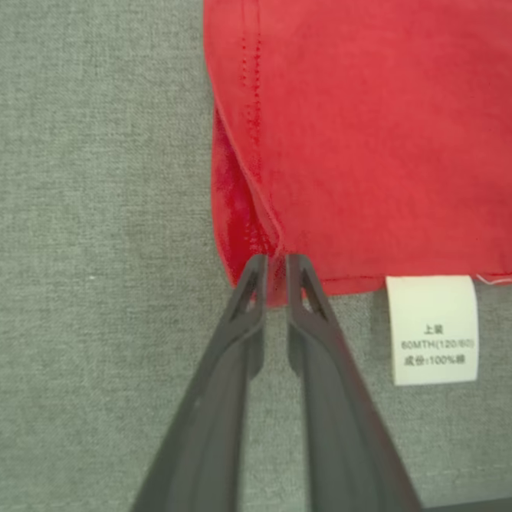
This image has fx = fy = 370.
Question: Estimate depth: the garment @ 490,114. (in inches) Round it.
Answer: The garment @ 490,114 is at a depth of 5 inches.

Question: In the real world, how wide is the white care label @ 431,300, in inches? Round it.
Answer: The white care label @ 431,300 is approximately 1 inch in width.

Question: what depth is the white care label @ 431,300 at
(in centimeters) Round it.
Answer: The camera is separated from the white care label @ 431,300 by 11 centimeters.

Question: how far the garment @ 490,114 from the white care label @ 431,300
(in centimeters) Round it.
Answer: The garment @ 490,114 and the white care label @ 431,300 sit about 7 centimeters from each other.

